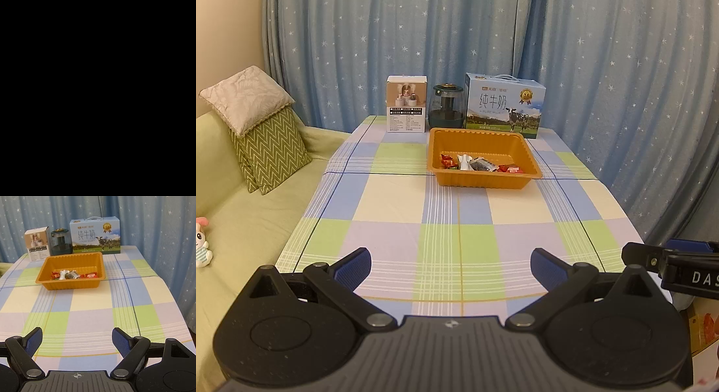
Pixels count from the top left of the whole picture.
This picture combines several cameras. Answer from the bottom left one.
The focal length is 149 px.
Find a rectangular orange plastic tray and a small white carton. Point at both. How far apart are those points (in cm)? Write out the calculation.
Rectangular orange plastic tray: at (70, 284), depth ~ 58.1 cm
Small white carton: at (37, 246), depth ~ 82.8 cm
Offset across the image ~ 32.0 cm
Depth offset = 82.8 - 58.1 = 24.7 cm
Distance = sqrt(offset across the image**2 + depth offset**2) = sqrt(32.0**2 + 24.7**2) = 40.4 cm
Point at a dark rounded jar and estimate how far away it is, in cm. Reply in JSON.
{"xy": [61, 244], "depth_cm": 83.5}
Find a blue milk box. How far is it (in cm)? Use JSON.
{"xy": [95, 236], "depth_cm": 77.9}
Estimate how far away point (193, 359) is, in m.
0.054
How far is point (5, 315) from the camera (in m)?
0.531
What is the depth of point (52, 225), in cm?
107.4
